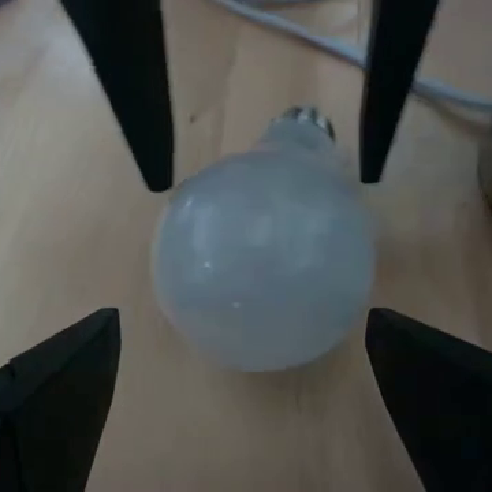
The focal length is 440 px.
The estimated width of the bulb at <263, 245> is 2 inches.
